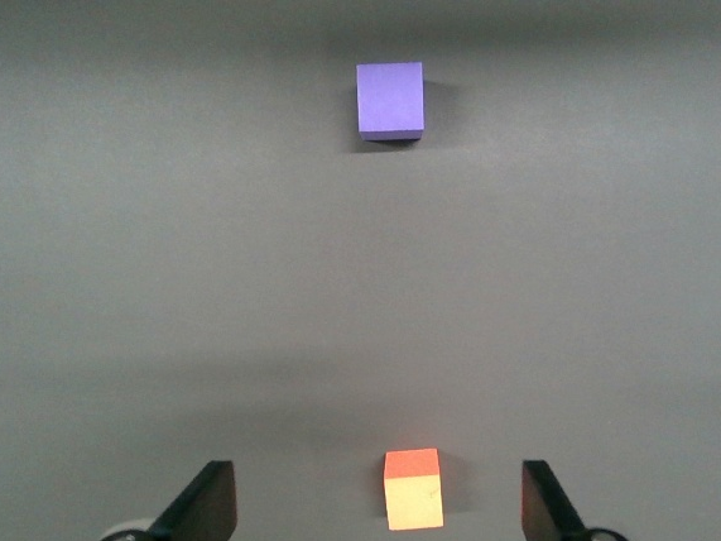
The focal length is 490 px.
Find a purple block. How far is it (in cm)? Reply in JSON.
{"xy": [390, 87], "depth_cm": 45.7}
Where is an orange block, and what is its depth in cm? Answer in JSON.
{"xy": [413, 493], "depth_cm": 52.4}
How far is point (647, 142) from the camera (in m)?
0.517
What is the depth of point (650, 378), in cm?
56.2
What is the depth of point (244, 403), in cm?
57.3
